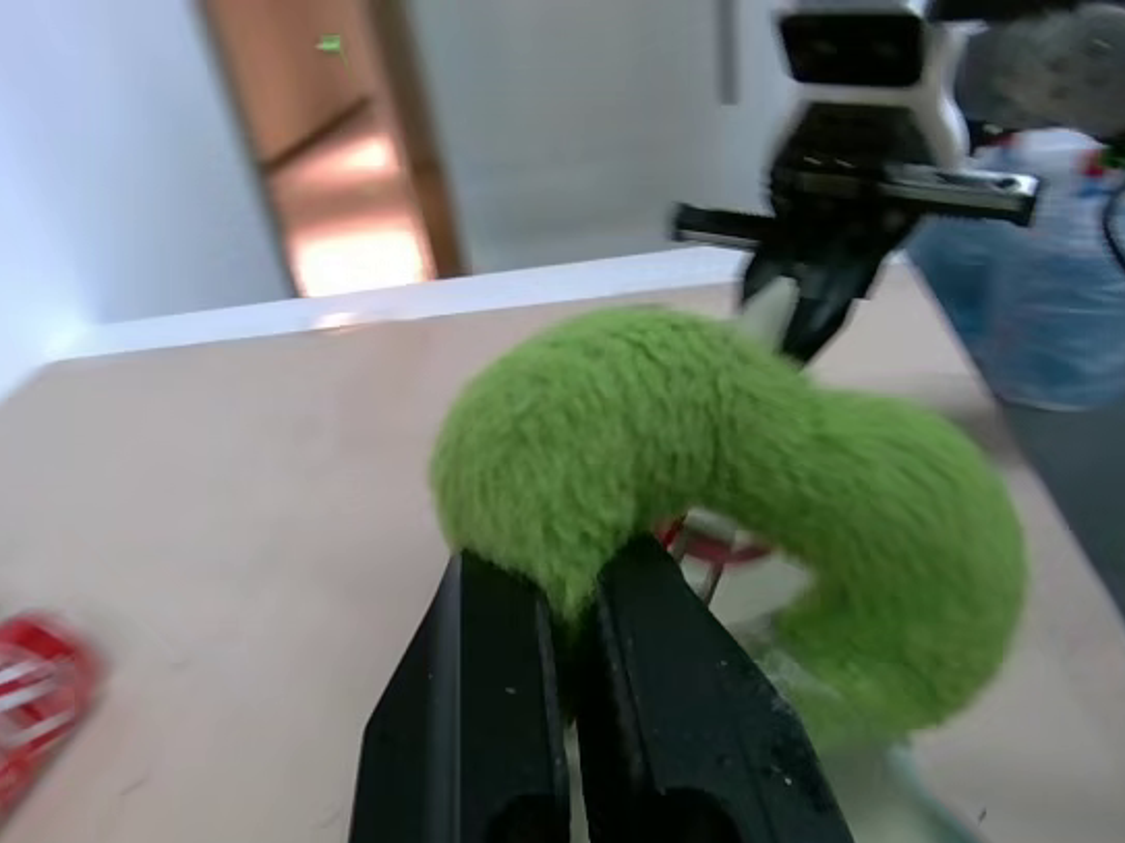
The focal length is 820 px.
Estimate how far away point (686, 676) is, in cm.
6.6
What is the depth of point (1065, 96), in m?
0.289
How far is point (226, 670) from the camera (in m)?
0.383
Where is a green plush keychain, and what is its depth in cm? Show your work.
Pixel: (722, 477)
Edges: (475, 378), (1005, 647)
Apparent size = sqrt((1005 - 475)^2 + (647 - 378)^2) = 594 px
Actual size ≈ 6.0 cm
Distance = focal length * actual size / apparent size = 820 * 6.0 / 594 = 8.3 cm
